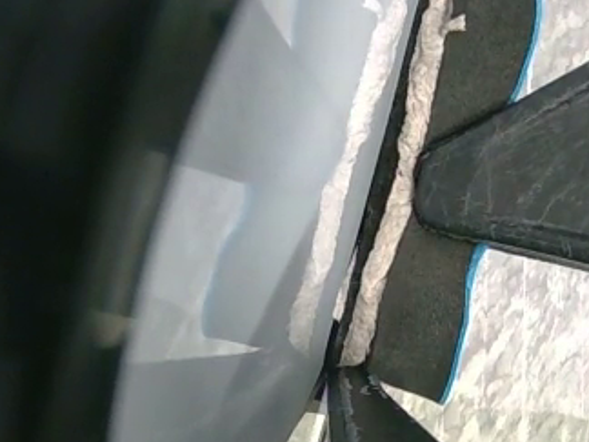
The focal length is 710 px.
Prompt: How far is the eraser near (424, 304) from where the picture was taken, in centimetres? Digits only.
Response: 12.1

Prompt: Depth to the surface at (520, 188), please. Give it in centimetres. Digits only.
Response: 11.3

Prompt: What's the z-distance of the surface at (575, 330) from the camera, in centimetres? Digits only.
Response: 41.9

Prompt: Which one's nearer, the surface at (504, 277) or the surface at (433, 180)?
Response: surface at (433, 180)

